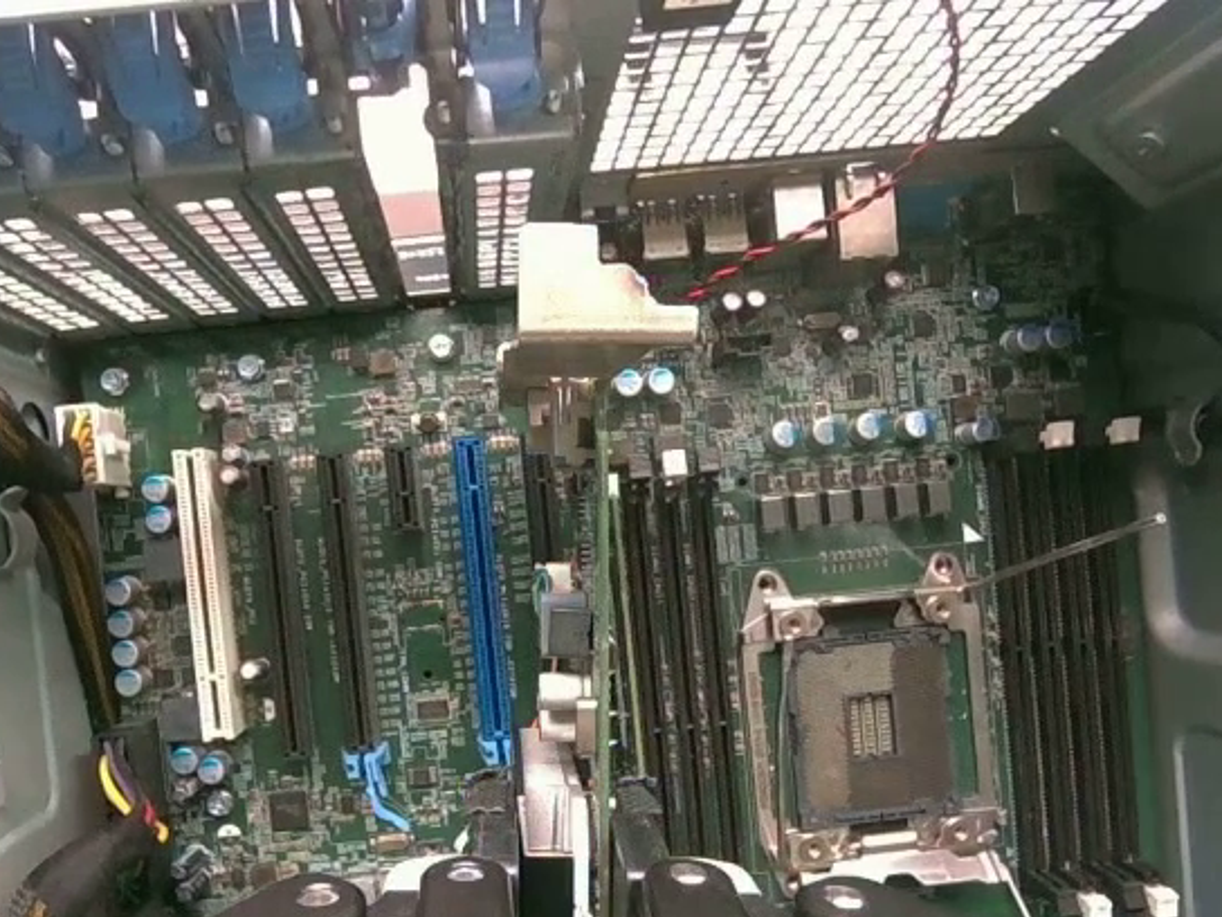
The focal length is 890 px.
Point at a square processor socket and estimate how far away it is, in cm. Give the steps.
Location: (865, 691)
Opposite edges: (866, 634), (881, 820)
Apparent size = √((881 − 866)² + (820 − 634)²) = 187 px
Actual size ≈ 5.8 cm
Depth = focal length × actual size / apparent size = 890 × 5.8 / 187 = 27.6 cm
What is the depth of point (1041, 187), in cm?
25.0
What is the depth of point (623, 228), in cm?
26.0
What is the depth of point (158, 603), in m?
0.27
